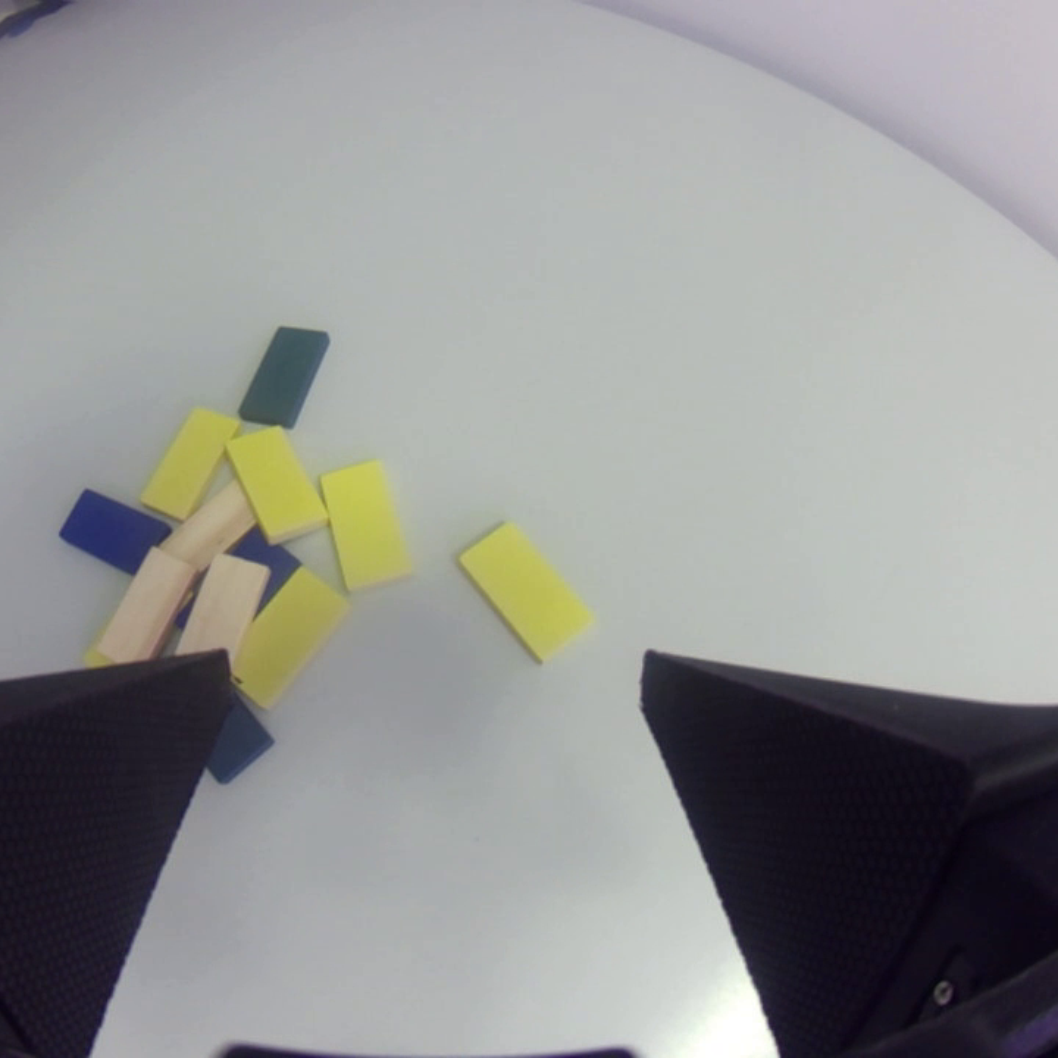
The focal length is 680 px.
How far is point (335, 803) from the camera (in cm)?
17.8
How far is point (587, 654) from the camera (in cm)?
19.4
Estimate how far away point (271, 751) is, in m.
0.185
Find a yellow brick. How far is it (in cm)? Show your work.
Position in the image: (525, 589)
Edge pixels: (483, 539), (567, 641)
Size in pixels = sqrt((567 - 483)**2 + (641 - 539)**2) = 132 px
Physical size ~ 4.0 cm
Distance = focal length * physical size / size in pixels = 680 * 4.0 / 132 = 20.6 cm
